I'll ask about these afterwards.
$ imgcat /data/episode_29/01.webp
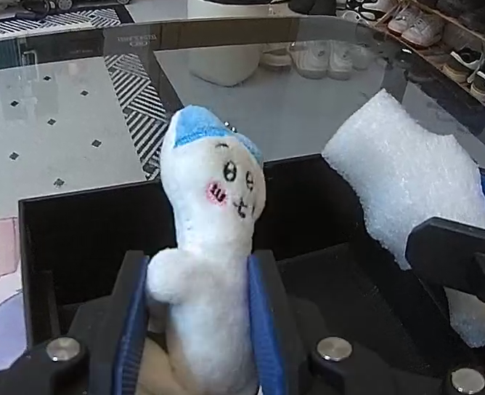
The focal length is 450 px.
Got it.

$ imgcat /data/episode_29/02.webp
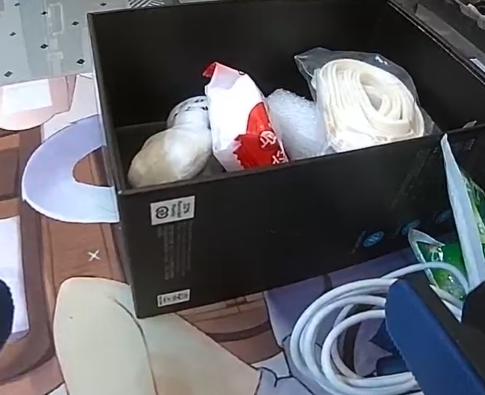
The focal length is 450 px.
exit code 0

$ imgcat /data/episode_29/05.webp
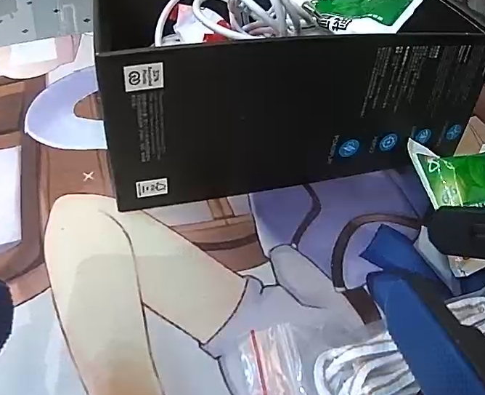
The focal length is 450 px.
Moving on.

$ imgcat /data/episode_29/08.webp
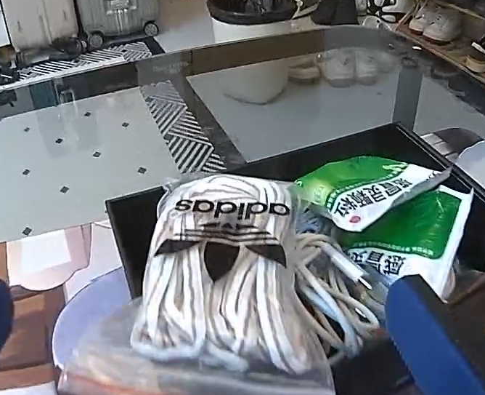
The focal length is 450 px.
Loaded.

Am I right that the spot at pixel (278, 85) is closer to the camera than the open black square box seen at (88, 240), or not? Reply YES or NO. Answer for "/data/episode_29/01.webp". NO
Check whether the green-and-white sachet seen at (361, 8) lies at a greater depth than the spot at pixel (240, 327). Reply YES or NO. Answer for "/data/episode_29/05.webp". YES
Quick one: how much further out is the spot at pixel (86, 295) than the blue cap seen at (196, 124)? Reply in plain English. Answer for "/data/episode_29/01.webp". The spot at pixel (86, 295) sits 65 mm further back.
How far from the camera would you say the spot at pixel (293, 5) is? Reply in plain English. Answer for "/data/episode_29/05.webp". 181 mm from the camera.
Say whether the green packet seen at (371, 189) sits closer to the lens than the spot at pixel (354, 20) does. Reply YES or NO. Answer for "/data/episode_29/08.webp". YES
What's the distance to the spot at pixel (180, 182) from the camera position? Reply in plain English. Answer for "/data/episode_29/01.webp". About 122 mm.
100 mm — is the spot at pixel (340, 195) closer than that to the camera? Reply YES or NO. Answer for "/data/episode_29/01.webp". NO
